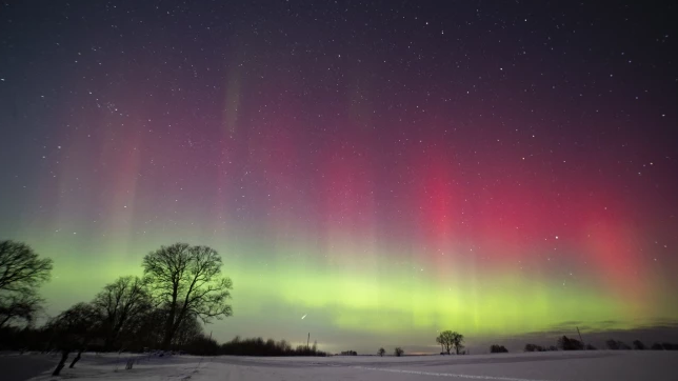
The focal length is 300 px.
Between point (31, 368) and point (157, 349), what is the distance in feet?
50.4

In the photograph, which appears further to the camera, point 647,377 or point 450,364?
point 450,364

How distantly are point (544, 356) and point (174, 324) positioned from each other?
47102 mm

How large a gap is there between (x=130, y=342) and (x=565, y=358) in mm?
48235

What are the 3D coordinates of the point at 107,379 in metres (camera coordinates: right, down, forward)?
(-14.00, 11.45, 18.42)

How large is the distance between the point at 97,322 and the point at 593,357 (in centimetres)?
4576

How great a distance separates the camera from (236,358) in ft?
154

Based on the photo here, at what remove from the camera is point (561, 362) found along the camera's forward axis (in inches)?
989

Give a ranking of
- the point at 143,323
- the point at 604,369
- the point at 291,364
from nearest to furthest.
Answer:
1. the point at 604,369
2. the point at 291,364
3. the point at 143,323

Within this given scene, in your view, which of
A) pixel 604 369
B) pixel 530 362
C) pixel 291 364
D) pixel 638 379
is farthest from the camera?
pixel 291 364

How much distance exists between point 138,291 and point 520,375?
51698mm

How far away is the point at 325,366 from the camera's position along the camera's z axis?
99.8 feet

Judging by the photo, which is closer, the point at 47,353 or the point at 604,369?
the point at 604,369

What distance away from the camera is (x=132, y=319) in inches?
1665

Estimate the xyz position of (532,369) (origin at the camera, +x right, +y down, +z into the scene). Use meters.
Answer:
(13.56, 12.61, 21.15)

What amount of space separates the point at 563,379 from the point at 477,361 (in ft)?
59.7

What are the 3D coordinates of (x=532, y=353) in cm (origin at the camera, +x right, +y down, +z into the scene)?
(3351, 2822, 5226)

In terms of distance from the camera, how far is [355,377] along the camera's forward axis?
68.2ft

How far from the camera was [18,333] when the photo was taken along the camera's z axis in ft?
119

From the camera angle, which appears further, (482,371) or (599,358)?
(599,358)

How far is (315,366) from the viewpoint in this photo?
30643 millimetres

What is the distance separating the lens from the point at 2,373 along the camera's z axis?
21877 millimetres

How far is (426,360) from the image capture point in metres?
38.2
